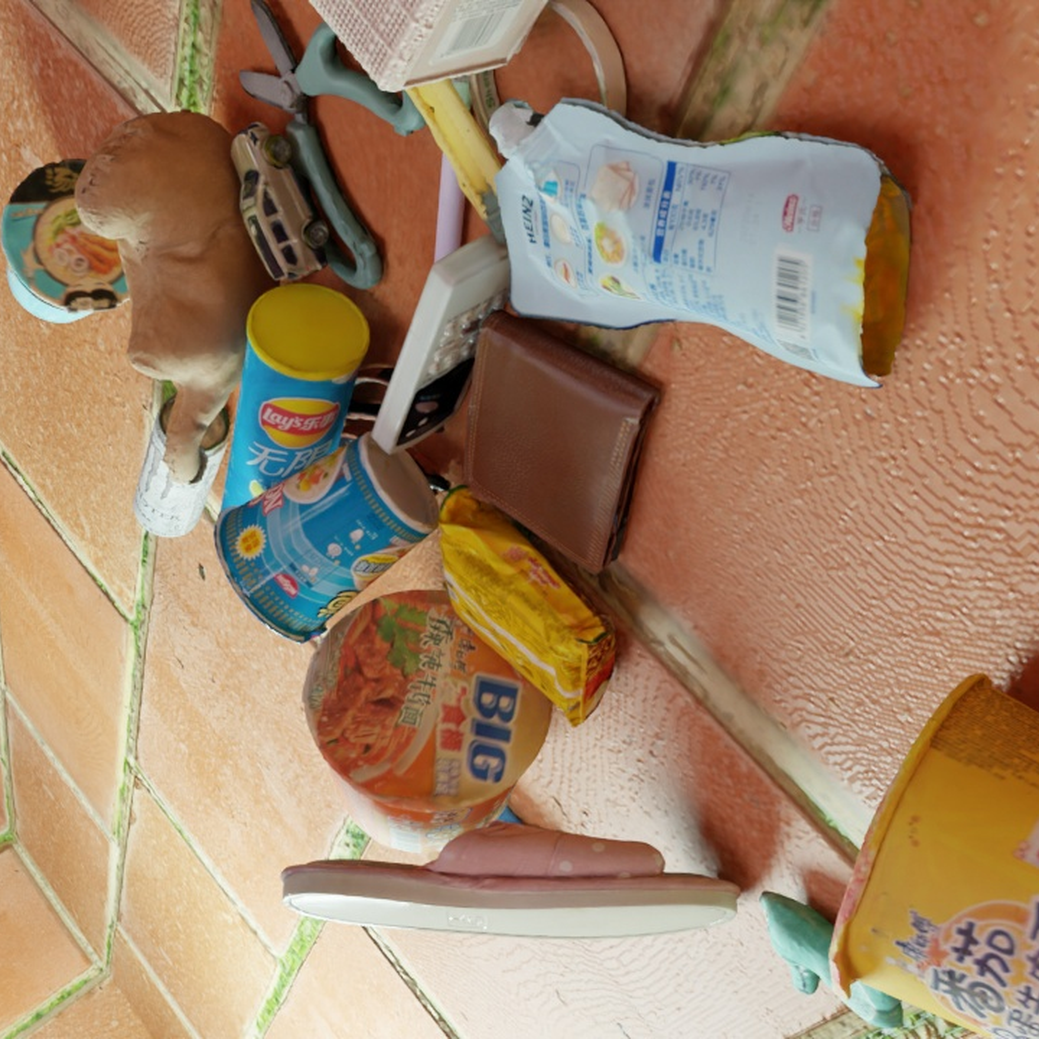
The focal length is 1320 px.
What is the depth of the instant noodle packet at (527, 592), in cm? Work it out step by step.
Endpoints: (438, 512), (605, 685)
Real span ≈ 13.9 cm
Span in pixels = √((605 - 438)² + (685 - 512)²) = 240 px
Distance = focal length × real span / span in pixels = 1320 × 13.9 / 240 = 76.5 cm
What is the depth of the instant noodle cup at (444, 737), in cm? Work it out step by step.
Endpoints: (329, 628), (502, 810)
Real span ≈ 16.0 cm
Span in pixels = √((502 - 329)² + (810 - 628)²) = 251 px
Distance = focal length × real span / span in pixels = 1320 × 16.0 / 251 = 84.1 cm
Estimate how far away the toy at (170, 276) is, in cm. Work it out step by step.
Endpoints: (90, 157), (199, 470)
Real span ≈ 20.3 cm
Span in pixels = √((199 - 90)² + (470 - 157)²) = 331 px
Distance = focal length × real span / span in pixels = 1320 × 20.3 / 331 = 81.0 cm
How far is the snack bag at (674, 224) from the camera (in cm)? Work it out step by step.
Endpoints: (496, 192), (908, 274)
Real span ≈ 17.5 cm
Span in pixels = √((908 - 496)² + (274 - 192)²) = 420 px
Distance = focal length × real span / span in pixels = 1320 × 17.5 / 420 = 55.0 cm
